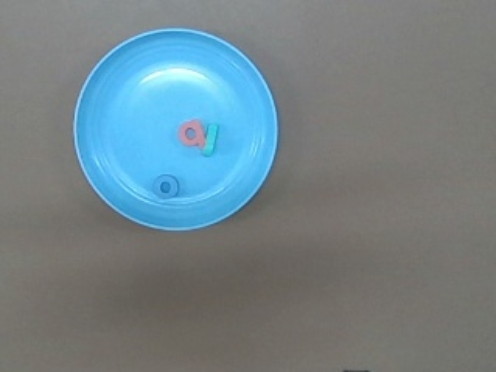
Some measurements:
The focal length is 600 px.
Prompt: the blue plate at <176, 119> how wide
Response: Looks like 19.8 centimeters.

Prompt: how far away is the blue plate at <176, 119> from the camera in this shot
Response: Looks like 60.3 centimeters.

